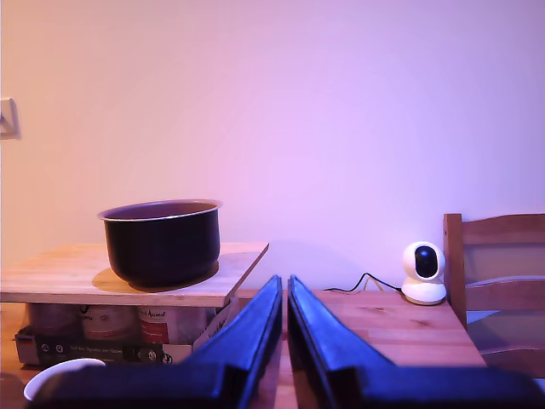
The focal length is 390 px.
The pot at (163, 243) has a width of 160 millimetres.
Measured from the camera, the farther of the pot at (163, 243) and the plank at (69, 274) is the plank.
